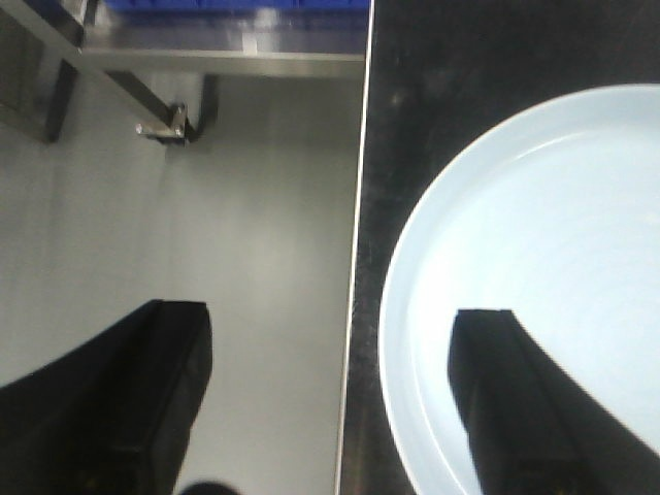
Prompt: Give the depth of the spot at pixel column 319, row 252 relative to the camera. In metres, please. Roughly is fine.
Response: 1.05 metres

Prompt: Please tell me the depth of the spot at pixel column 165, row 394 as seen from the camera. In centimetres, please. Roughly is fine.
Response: 9 centimetres

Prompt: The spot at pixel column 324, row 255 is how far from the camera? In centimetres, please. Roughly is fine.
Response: 104 centimetres

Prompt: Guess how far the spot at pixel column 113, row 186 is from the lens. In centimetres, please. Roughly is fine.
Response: 116 centimetres

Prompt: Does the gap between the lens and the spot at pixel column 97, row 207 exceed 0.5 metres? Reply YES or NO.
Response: YES

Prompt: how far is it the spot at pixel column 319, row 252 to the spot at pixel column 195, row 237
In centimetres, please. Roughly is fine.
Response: 27 centimetres

